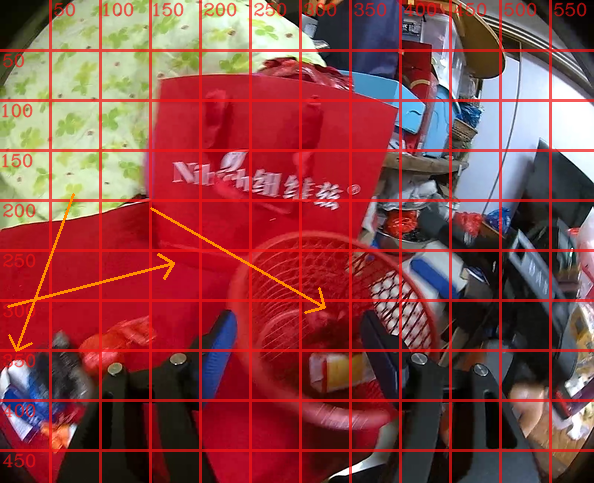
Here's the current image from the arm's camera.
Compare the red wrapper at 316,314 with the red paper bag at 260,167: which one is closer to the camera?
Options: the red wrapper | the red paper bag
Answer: the red paper bag
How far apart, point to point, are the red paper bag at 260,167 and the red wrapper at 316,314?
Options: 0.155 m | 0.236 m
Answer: 0.236 m
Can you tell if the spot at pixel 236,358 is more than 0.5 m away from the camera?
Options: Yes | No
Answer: No
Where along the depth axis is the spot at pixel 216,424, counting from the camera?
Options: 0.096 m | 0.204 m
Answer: 0.204 m
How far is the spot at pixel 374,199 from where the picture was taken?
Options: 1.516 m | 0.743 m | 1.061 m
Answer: 0.743 m
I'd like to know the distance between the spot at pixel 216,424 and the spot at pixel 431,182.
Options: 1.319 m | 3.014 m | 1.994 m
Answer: 1.319 m
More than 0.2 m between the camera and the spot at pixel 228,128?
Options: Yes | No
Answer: Yes
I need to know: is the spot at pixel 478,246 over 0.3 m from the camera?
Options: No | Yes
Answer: No
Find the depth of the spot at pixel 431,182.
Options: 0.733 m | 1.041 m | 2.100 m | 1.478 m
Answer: 1.041 m
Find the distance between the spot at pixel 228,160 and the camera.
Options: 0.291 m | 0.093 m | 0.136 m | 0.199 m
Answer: 0.291 m
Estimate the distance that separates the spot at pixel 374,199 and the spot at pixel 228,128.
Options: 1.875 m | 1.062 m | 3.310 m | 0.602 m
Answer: 0.602 m
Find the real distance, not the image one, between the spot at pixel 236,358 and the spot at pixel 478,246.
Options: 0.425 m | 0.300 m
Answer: 0.300 m
